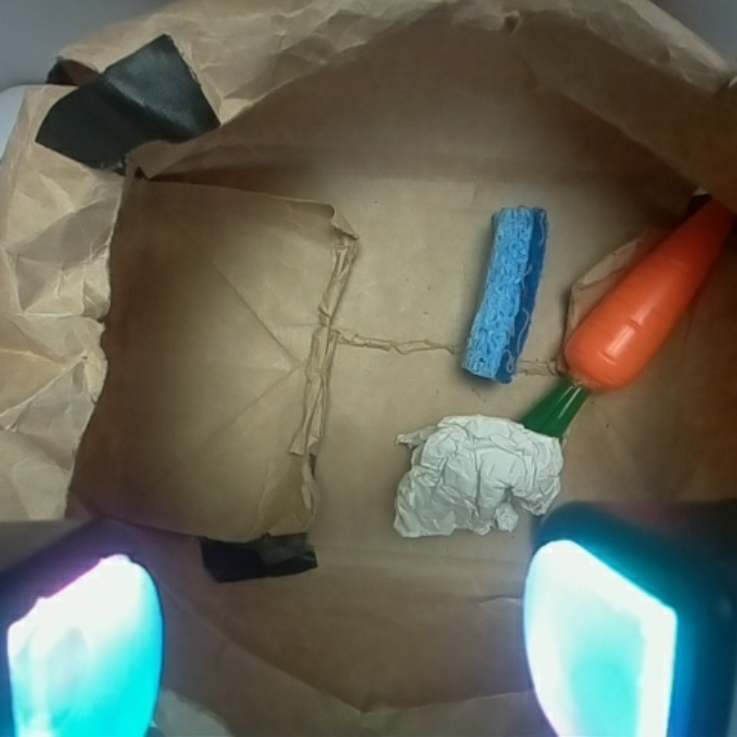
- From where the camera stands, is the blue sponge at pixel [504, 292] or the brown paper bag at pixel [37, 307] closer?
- the brown paper bag
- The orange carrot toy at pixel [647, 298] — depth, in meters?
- 0.187 m
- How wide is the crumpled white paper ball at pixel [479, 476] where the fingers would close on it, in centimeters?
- 5.7 cm
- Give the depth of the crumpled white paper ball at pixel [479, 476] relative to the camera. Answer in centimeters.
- 18.0 cm
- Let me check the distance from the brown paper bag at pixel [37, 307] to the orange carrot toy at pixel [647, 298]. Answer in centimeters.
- 20.4 cm
